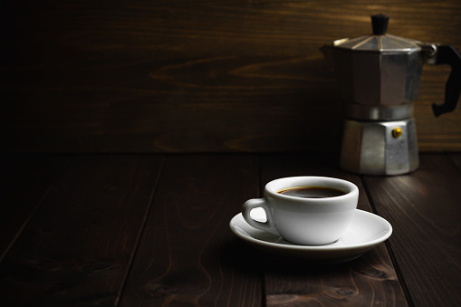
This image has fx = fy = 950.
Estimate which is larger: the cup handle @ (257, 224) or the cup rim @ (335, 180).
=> the cup rim
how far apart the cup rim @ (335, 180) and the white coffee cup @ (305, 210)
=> 5.9 cm
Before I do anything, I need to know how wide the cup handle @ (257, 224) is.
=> 2.2 cm
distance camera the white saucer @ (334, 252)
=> 76.8 cm
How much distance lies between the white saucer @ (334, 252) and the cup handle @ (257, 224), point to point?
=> 8.4 cm
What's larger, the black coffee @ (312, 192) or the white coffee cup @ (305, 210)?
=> the white coffee cup
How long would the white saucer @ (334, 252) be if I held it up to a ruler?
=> 13.2 cm
